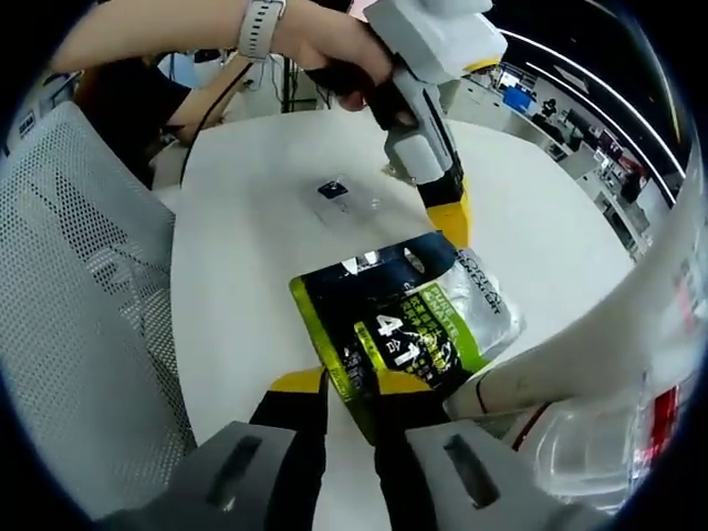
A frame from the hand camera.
The camera is separated from point column 492, row 285 by seventeen centimetres.
The camera is separated from point column 532, row 164 by forty-five centimetres.
The camera is separated from point column 239, row 237 by seventeen centimetres.
The camera is separated from point column 469, row 310 by sixteen centimetres.
The camera is separated from point column 197, row 314 by thirteen centimetres.
The camera is separated from point column 341, row 133 by thirty centimetres.
The distance of point column 197, row 314 from point column 469, row 310 is about nineteen centimetres.
